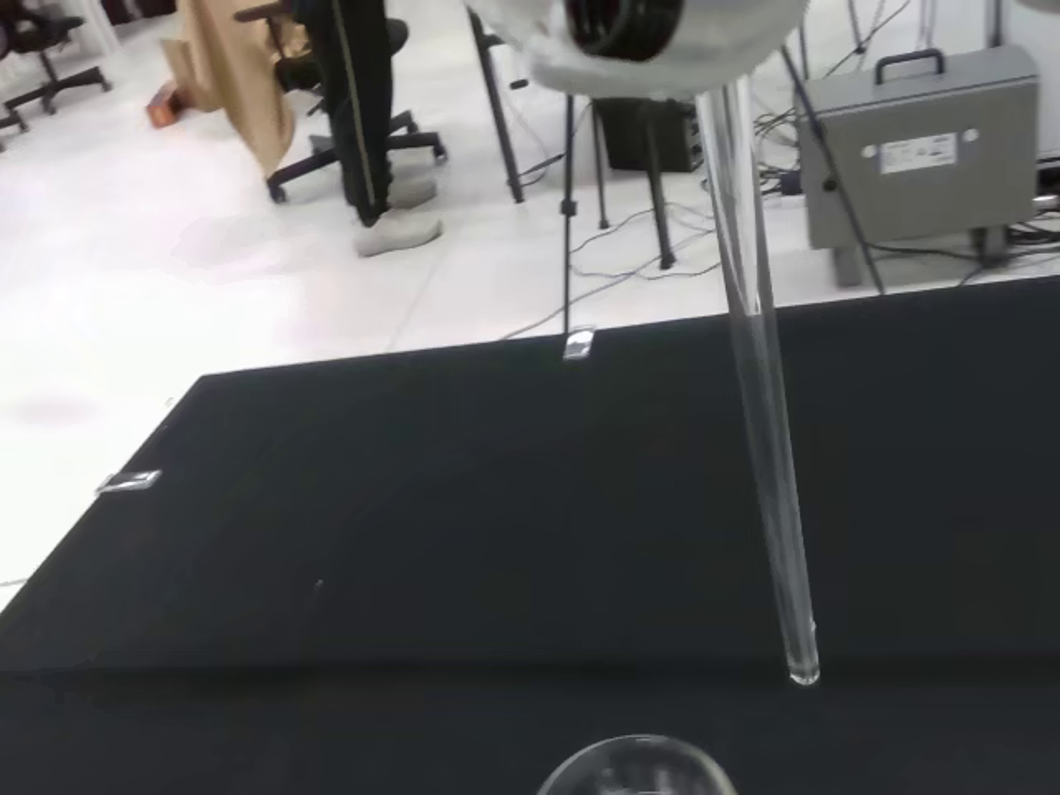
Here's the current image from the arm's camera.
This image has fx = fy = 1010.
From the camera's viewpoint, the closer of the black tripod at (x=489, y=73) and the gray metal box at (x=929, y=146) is the gray metal box.
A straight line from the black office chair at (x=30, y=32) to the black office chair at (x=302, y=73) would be 281.1 cm long.
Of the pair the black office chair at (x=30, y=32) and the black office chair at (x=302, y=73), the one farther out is the black office chair at (x=30, y=32).
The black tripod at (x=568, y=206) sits 192.2 cm from the camera.
